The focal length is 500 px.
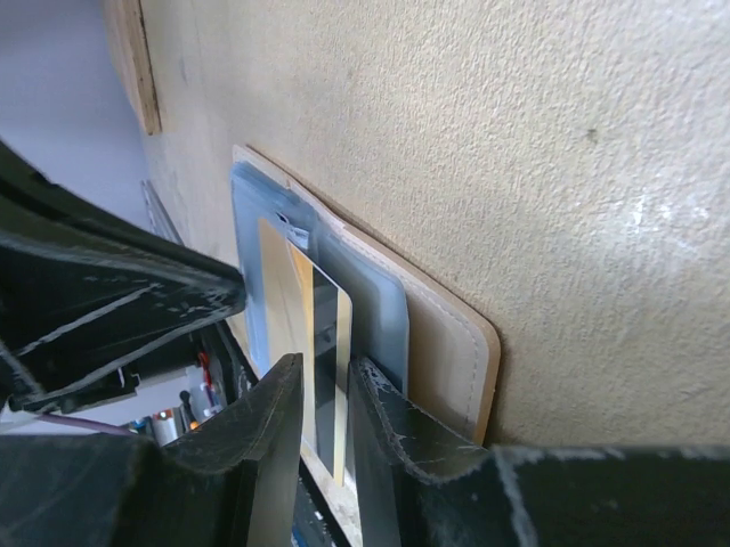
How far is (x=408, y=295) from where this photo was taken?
11.7cm

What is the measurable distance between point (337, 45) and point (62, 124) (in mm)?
590

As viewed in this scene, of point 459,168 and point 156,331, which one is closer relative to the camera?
point 459,168

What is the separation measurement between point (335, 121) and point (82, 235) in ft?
0.303

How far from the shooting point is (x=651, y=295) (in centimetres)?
6.7

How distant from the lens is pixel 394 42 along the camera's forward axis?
102mm

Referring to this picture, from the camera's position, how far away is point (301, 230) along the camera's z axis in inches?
5.87

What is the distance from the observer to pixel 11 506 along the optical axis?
2.8 cm

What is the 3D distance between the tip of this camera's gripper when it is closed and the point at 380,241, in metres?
0.044

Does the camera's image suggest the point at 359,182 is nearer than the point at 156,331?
Yes

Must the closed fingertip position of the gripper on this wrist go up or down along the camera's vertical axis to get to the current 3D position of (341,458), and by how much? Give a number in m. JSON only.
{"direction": "down", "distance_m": 0.036}

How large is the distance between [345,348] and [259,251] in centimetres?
5.7

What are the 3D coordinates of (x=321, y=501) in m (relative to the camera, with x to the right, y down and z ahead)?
(-0.023, 0.118, 0.252)

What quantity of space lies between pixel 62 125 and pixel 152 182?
0.403 ft

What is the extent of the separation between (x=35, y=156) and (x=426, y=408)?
2.107ft

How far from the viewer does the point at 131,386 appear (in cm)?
40.0

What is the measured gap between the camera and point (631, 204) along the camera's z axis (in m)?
0.066

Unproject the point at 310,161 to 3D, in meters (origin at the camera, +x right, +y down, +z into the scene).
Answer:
(-0.017, -0.035, 0.154)

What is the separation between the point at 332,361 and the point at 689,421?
0.098 m

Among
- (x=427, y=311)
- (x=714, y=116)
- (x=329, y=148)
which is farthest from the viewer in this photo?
(x=329, y=148)

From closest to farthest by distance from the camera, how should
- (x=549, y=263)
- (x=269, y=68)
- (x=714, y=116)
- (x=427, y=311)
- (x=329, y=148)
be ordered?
(x=714, y=116)
(x=549, y=263)
(x=427, y=311)
(x=329, y=148)
(x=269, y=68)

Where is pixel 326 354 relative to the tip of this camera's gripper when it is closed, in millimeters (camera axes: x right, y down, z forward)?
(0, -3, 4)

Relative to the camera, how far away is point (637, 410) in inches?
2.88

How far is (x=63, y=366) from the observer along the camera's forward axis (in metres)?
0.173

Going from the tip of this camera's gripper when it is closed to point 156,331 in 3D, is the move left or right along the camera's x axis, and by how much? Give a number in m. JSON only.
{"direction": "left", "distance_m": 0.067}

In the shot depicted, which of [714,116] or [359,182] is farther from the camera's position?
[359,182]

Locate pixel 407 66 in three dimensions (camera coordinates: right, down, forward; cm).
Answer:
(0.8, -4.1, 10.0)
